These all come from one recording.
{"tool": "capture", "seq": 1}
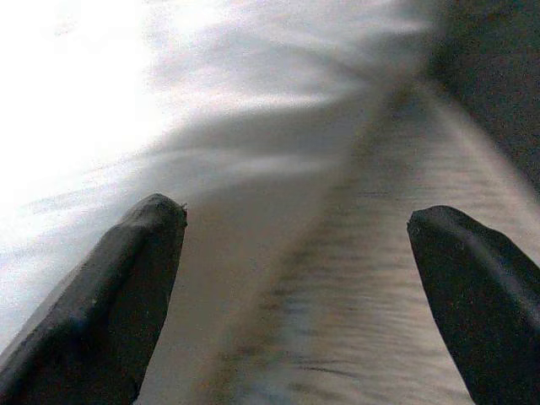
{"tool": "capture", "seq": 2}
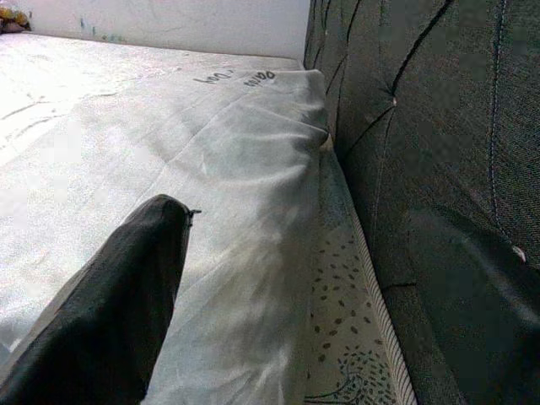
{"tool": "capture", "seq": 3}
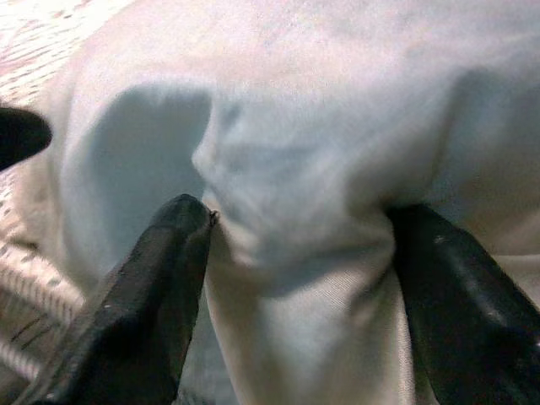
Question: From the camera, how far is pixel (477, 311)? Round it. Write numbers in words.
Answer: six centimetres

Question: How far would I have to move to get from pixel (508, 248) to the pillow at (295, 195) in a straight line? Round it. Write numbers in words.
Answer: six centimetres

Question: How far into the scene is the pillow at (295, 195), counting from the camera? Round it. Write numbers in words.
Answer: seven centimetres

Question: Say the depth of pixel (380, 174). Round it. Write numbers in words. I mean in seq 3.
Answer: seven centimetres

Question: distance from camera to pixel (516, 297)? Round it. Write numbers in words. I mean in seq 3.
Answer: six centimetres

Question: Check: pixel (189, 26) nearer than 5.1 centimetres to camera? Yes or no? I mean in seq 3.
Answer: no

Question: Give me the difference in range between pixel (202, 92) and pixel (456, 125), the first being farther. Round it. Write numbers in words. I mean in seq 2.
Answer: thirteen centimetres

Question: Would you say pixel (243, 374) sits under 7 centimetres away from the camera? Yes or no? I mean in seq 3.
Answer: no

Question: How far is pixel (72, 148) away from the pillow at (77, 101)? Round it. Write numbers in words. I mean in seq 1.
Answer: two centimetres

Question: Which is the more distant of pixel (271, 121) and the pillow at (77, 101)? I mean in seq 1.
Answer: pixel (271, 121)

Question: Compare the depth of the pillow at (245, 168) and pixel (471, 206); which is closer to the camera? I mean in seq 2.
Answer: pixel (471, 206)

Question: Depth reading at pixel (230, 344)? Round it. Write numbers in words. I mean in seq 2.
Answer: seventeen centimetres

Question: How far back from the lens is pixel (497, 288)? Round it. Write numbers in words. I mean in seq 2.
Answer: six centimetres

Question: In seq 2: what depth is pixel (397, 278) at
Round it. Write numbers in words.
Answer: thirty-five centimetres

